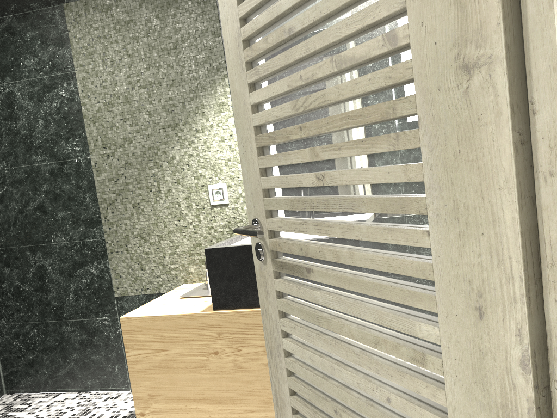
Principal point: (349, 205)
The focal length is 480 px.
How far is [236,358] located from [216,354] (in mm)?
107

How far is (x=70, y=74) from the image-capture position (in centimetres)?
311

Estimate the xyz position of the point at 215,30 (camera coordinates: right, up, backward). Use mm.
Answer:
(-815, 1062, -2891)

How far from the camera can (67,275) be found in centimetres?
329

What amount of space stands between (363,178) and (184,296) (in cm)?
203

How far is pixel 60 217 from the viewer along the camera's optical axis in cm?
325

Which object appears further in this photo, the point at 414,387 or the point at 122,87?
the point at 122,87

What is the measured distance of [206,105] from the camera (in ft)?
9.70

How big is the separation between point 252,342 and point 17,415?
199 centimetres

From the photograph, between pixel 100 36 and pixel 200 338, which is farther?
pixel 100 36

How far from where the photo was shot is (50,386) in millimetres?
3423

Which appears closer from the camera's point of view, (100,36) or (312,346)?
(312,346)

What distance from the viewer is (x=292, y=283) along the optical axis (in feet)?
4.75

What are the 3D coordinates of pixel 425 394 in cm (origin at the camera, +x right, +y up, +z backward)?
(16, -40, -101)

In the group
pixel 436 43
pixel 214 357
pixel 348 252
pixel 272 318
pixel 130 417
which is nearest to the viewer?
pixel 436 43

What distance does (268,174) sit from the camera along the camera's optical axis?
4.90ft

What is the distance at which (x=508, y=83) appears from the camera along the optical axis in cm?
74

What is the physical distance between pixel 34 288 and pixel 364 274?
3.17 meters

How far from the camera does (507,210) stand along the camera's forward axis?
77 cm

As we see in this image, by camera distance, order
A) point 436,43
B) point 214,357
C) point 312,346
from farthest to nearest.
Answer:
1. point 214,357
2. point 312,346
3. point 436,43

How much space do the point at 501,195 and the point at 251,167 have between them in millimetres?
961

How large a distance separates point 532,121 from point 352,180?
468 millimetres

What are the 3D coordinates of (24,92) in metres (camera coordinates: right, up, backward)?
(-2.18, 0.76, -3.19)
